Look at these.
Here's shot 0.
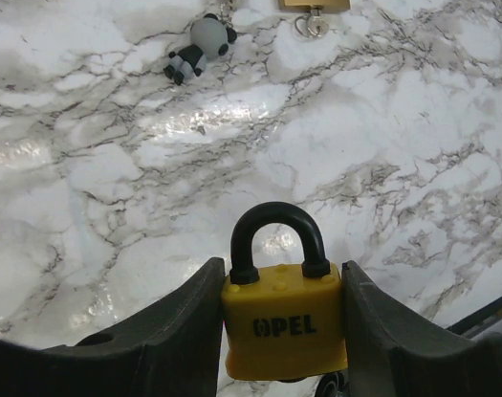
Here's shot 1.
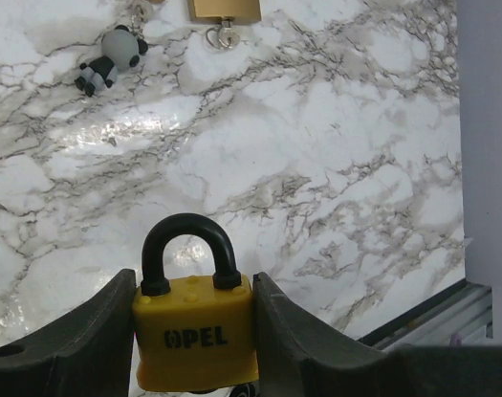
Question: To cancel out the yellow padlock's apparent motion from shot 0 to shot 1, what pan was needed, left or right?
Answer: Left.

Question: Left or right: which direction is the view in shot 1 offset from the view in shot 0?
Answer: Right.

